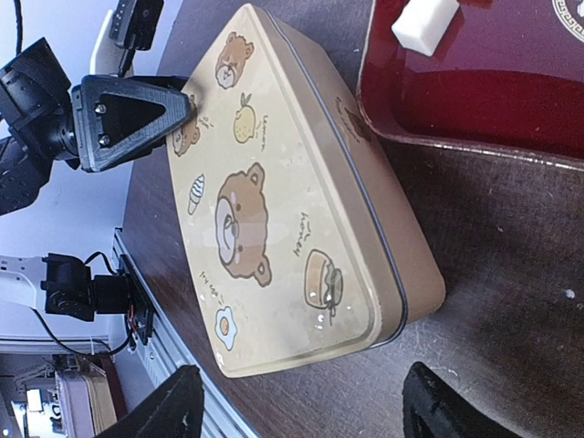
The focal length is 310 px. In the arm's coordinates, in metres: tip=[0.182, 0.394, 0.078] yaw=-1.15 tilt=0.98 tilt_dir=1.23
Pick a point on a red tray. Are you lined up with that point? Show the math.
Red tray: pixel (499, 86)
Spot straight below the gripper: (399, 346)
Offset right in the image ≈ 0.064 m
Offset up in the image ≈ 0.112 m
Image right, in the arm's axes = (cos(yaw), sin(yaw)) = (cos(-1.15), sin(-1.15)) = (0.408, -0.913)
Image up, in the arm's axes = (-sin(yaw), cos(yaw)) = (0.913, 0.408)
Move = offset right · image right + offset up · image up = 0.064 · (0.408, -0.913) + 0.112 · (0.913, 0.408) = (0.128, -0.013) m
Target = tip + move = (0.182, 0.394) + (0.128, -0.013) = (0.310, 0.381) m
Length of the move = √(0.128² + (-0.013)²) = 0.129 m
Lined up (within 0.02 m)? 0.129 ≥ 0.02, so no
